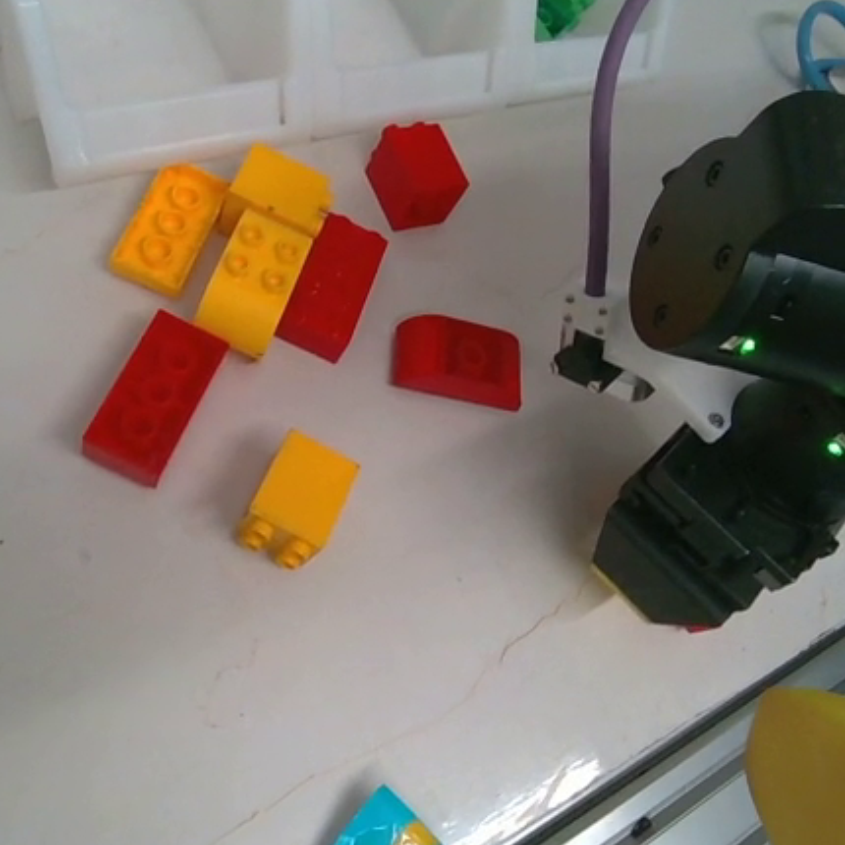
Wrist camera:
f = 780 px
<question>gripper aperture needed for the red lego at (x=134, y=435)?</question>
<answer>Something like 3.0 cm.</answer>
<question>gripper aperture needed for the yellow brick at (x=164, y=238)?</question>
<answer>Something like 3.1 cm.</answer>
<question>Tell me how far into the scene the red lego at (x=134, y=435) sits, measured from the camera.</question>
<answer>28.8 cm or so.</answer>
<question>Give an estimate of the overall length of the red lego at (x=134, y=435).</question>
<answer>It measures roughly 6.5 cm.</answer>
